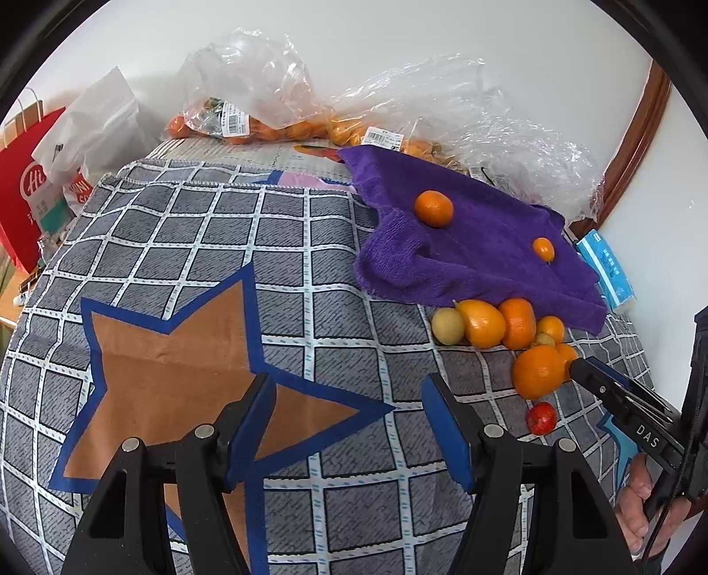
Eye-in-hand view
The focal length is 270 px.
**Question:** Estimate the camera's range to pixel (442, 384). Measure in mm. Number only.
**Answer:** 98

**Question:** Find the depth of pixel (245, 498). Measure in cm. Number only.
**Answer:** 9.0

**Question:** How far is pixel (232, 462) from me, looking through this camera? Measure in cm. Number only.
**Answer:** 6.3

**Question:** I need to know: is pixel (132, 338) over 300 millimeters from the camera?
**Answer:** Nope

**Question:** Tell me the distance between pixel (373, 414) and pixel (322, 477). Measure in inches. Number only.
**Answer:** 1.7

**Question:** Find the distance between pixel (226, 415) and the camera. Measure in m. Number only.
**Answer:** 0.079

